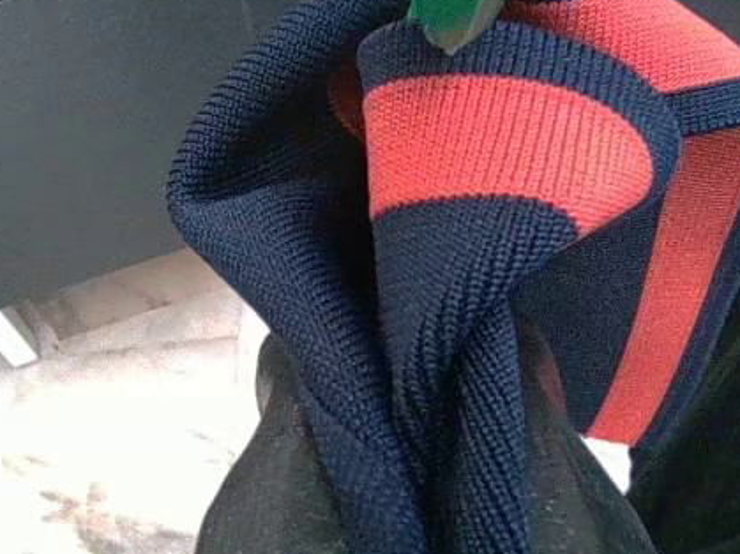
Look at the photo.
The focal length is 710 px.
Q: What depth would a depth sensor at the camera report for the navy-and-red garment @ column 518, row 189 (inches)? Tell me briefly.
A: Roughly 2.5 inches.
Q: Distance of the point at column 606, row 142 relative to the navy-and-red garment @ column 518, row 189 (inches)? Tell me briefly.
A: Roughly 0.4 inches.
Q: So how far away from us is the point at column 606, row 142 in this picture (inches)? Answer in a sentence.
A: The point at column 606, row 142 sits about 2.6 inches away.
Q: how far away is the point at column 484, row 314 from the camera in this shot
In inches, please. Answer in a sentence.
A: I'd estimate 2.4 inches.
